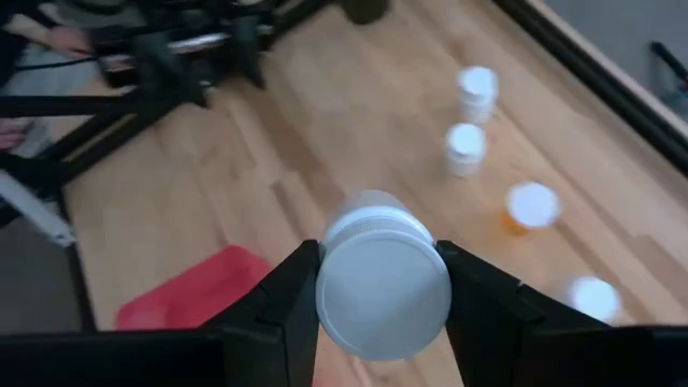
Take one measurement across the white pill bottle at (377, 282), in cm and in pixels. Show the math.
Physical span ≈ 3.9 cm
Edge pixels: (328, 232), (433, 338)
Span in the image = √((433 - 328)² + (338 - 232)²) = 149 px
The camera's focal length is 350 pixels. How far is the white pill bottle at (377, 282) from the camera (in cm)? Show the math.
Depth = focal length · physical span / span in the image = 350 · 3.9 / 149 = 9.2 cm
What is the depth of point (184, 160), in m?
0.544
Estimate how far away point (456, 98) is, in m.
0.462
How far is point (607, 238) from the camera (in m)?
0.372
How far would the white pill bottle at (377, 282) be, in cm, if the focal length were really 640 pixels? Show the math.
Depth = focal length · physical span / span in the image = 640 · 3.9 / 149 = 16.8 cm
